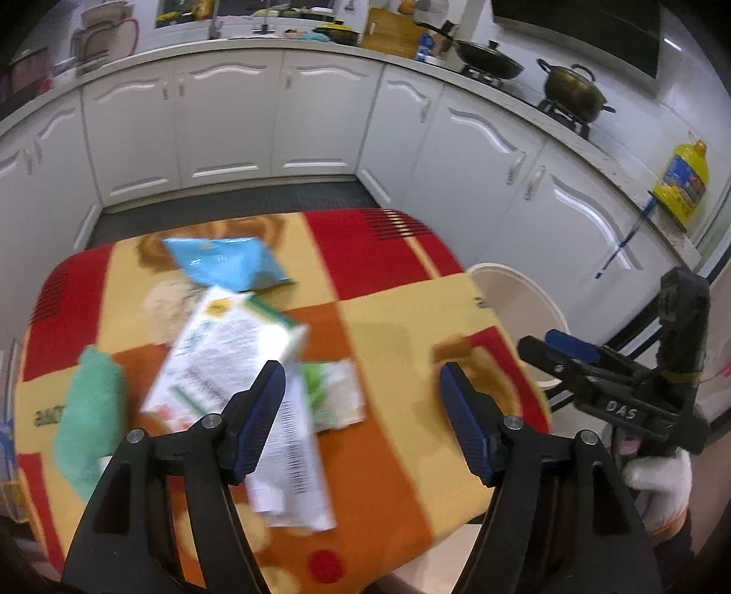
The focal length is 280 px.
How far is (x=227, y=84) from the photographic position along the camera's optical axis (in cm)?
80.3

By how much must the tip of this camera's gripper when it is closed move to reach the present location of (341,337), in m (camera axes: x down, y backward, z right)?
(0.000, -0.125, -0.018)

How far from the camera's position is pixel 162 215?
1012mm

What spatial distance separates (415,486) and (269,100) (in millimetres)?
1335

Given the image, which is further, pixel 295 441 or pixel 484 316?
pixel 484 316

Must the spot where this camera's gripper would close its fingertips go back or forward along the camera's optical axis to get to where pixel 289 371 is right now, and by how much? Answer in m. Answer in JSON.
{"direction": "forward", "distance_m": 0.046}

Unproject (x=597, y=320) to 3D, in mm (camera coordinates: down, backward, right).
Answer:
(49, -495, 559)

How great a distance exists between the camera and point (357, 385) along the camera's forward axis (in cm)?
21.7

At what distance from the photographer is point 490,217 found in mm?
749

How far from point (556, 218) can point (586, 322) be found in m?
0.265

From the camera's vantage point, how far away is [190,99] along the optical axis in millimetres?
771

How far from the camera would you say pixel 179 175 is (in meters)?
1.026

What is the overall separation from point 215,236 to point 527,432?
34.4cm

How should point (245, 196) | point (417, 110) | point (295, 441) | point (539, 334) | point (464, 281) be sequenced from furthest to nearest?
1. point (245, 196)
2. point (417, 110)
3. point (539, 334)
4. point (464, 281)
5. point (295, 441)

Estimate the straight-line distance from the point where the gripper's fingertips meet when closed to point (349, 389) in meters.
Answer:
0.084

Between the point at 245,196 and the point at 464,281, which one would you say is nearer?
the point at 464,281

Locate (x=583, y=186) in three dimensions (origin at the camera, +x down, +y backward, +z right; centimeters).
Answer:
(-26.1, -46.0, 51.1)

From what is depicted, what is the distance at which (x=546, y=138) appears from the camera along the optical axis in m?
0.506

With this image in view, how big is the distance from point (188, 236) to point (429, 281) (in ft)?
0.988

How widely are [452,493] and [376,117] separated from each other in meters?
1.409

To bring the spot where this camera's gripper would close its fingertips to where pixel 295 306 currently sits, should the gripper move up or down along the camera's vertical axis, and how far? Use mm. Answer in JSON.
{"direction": "up", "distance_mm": 28}

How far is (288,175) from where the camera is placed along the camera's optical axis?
1304mm

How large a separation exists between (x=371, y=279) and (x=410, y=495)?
0.723ft

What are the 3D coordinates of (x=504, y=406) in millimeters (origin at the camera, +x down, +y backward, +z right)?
(108, -244, 144)

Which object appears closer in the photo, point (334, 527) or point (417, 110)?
point (334, 527)

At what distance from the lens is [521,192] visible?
629 mm

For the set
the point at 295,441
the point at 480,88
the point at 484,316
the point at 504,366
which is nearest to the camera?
the point at 295,441
